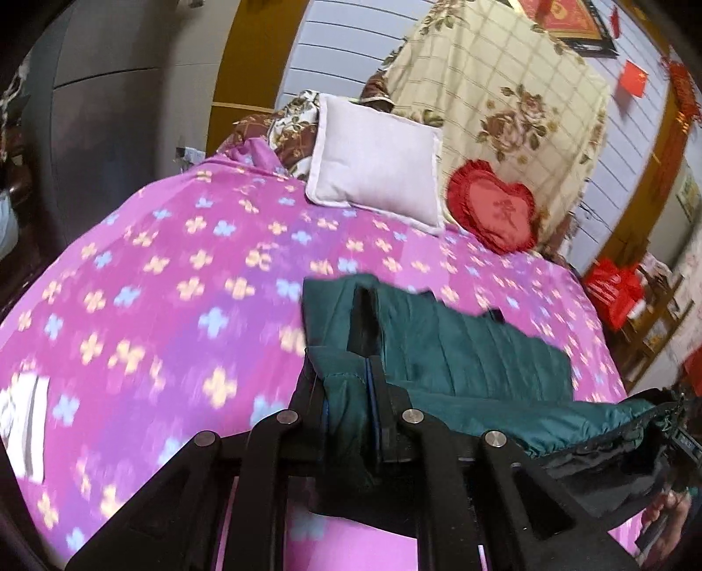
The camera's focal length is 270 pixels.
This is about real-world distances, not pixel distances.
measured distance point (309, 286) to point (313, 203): 35.2 cm
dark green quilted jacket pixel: (461, 352)
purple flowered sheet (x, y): (176, 272)
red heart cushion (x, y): (492, 211)
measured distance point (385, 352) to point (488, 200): 87.3 cm
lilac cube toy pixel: no lilac cube toy in this image
